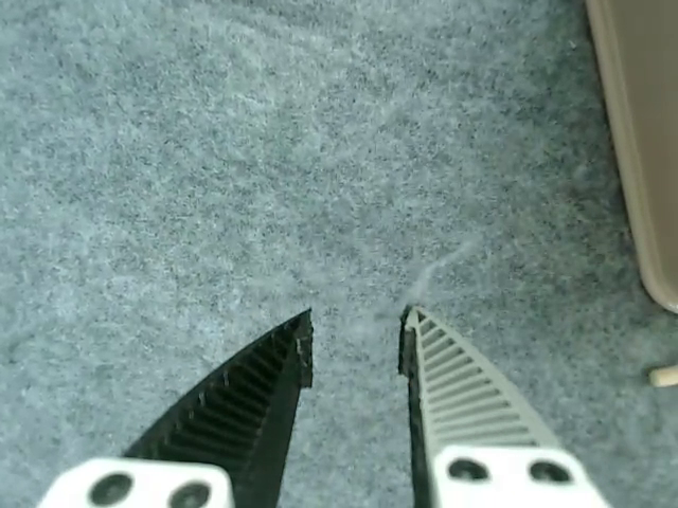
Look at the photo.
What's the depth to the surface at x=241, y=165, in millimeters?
Roughly 158 millimeters
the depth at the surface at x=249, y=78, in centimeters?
Roughly 15.5 centimeters
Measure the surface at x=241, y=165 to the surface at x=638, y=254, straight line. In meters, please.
Roughly 0.133 meters
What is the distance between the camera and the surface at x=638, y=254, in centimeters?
Roughly 15.6 centimeters
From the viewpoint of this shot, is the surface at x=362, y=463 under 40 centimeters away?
Yes
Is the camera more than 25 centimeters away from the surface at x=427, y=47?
No
